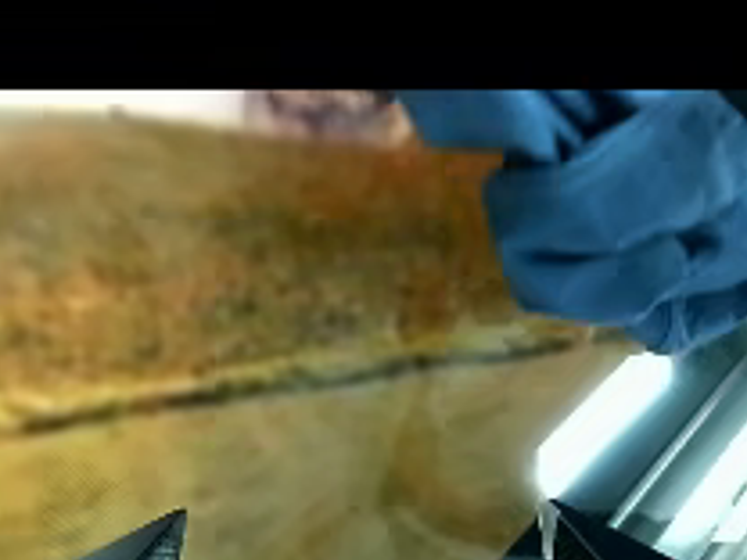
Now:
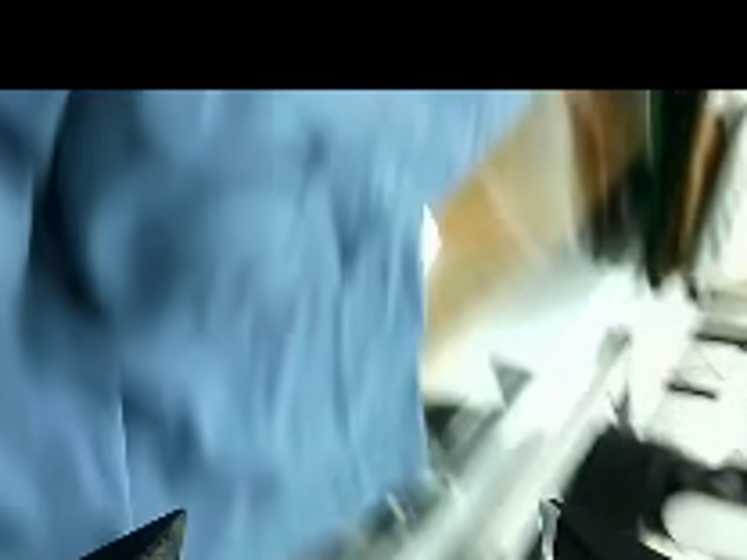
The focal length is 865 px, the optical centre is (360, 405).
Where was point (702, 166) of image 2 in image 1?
out of view
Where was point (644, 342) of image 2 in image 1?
out of view
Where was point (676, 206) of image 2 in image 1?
out of view
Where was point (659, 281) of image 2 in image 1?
out of view
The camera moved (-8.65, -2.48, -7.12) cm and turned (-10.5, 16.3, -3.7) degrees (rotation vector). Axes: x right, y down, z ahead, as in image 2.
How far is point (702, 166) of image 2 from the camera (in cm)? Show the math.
Same point in image 1: out of view, so can't triangulate
Depth ≈ 79.3 cm
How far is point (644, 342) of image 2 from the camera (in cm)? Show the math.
Same point in image 1: out of view, so can't triangulate
Depth ≈ 91.0 cm
